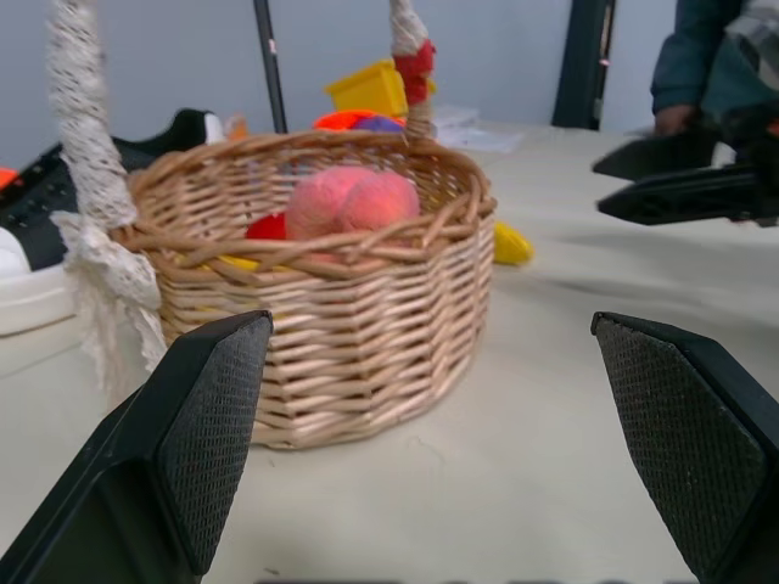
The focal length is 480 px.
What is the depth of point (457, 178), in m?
0.275
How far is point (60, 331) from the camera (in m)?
0.318
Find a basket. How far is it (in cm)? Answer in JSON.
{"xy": [380, 319], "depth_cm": 19.3}
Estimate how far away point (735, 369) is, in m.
0.069
